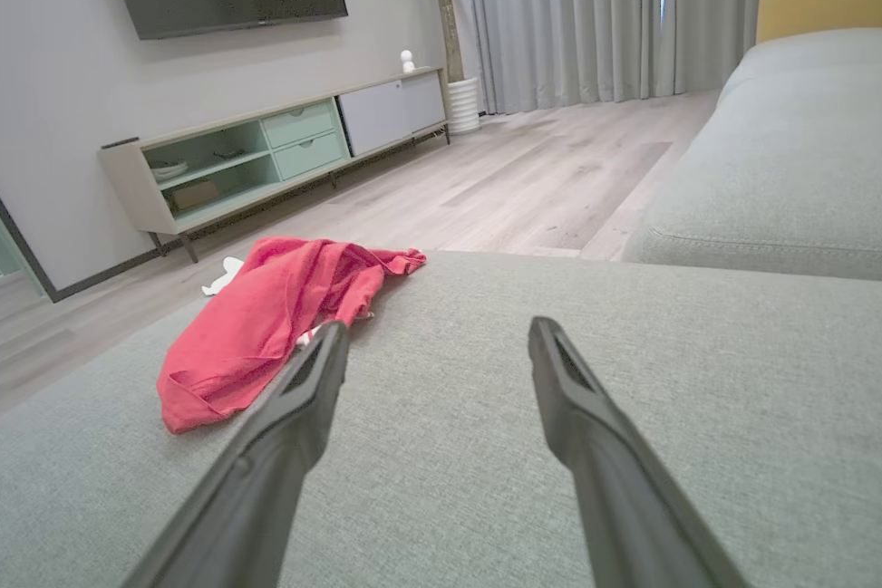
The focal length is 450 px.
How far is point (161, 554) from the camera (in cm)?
6.4
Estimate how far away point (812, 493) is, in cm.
17.6
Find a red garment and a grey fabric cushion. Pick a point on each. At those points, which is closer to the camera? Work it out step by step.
Red garment: at (305, 283), depth ≈ 35.9 cm
Grey fabric cushion: at (812, 390), depth ≈ 22.2 cm
Compare the depths: 22.2 < 35.9
Closer: grey fabric cushion
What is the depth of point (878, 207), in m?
0.421
